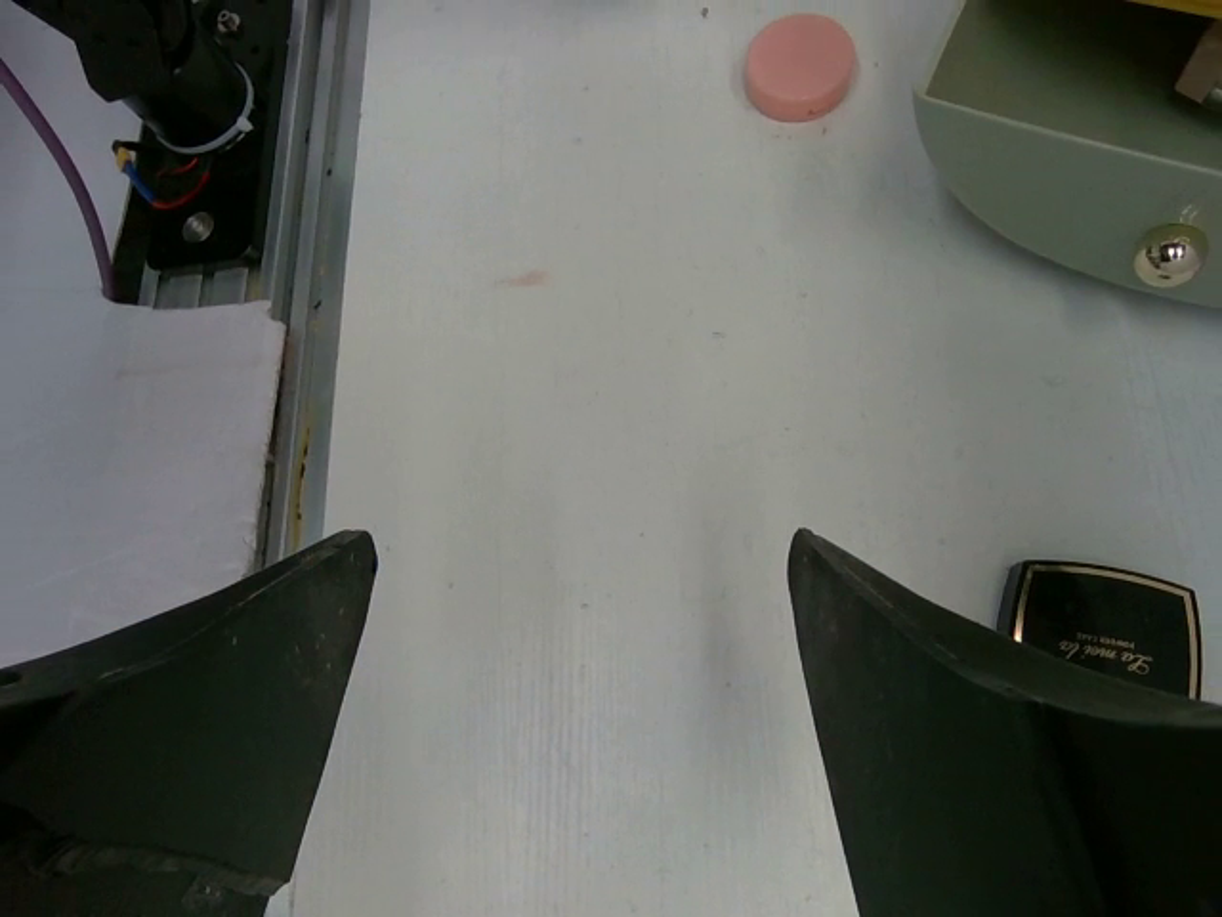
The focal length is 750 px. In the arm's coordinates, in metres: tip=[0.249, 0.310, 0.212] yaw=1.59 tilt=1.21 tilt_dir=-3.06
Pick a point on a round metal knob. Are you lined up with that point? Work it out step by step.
Round metal knob: at (1169, 255)
Spot straight below the gripper: (662, 641)
Error right in the image ≈ 0.197 m
Error up in the image ≈ 0.132 m
Image right, in the arm's axes = (cos(yaw), sin(yaw)) = (cos(1.59), sin(1.59)) = (-0.019, 1.000)
Image up, in the arm's axes = (-sin(yaw), cos(yaw)) = (-1.000, -0.019)
Move = error right × image right + error up × image up = 0.197 × (-0.019, 1.000) + 0.132 × (-1.000, -0.019) = (-0.136, 0.194) m
New position = tip + move = (0.249, 0.310) + (-0.136, 0.194) = (0.113, 0.504) m
Length of the move = √((-0.136)² + 0.194²) = 0.237 m
Lined up (within 0.02 m)? 0.237 ≥ 0.02, so no
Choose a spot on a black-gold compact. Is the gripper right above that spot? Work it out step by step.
Black-gold compact: at (1108, 621)
Spot straight below the gripper: (662, 641)
Error right in the image ≈ 0.174 m
Error up in the image ≈ 0.005 m
Image right, in the arm's axes = (cos(yaw), sin(yaw)) = (cos(1.59), sin(1.59)) = (-0.019, 1.000)
Image up, in the arm's axes = (-sin(yaw), cos(yaw)) = (-1.000, -0.019)
Move = error right × image right + error up × image up = 0.174 × (-0.019, 1.000) + 0.005 × (-1.000, -0.019) = (-0.008, 0.174) m
New position = tip + move = (0.249, 0.310) + (-0.008, 0.174) = (0.241, 0.484) m
Length of the move = √((-0.008)² + 0.174²) = 0.174 m
Lined up (within 0.02 m)? 0.174 ≥ 0.02, so no
